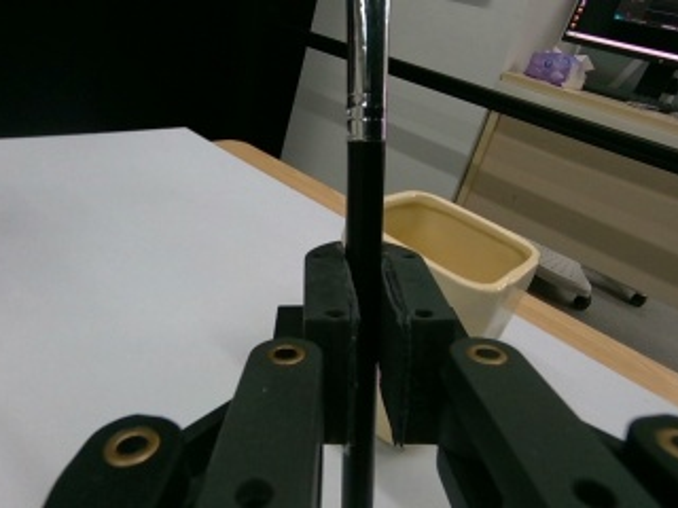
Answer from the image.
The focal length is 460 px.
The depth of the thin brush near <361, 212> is 0.3 ft.
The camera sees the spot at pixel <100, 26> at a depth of 3.7 ft.
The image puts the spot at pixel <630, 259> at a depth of 4.1 ft.
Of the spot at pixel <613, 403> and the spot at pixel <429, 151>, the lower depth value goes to the spot at pixel <613, 403>.
